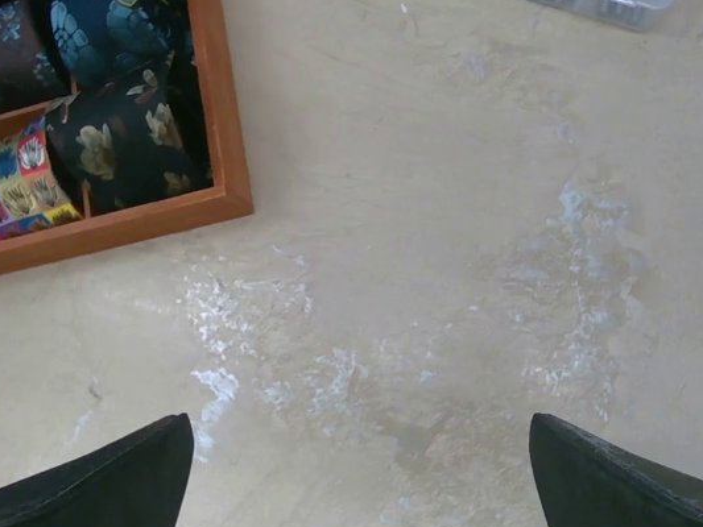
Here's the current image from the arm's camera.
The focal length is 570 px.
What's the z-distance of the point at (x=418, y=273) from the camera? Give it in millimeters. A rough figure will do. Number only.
362

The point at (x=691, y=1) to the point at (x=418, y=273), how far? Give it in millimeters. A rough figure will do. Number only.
244

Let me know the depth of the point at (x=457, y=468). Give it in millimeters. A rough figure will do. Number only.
339

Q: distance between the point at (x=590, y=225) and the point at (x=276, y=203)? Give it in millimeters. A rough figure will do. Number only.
201

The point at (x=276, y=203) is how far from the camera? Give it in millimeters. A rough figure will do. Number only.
386

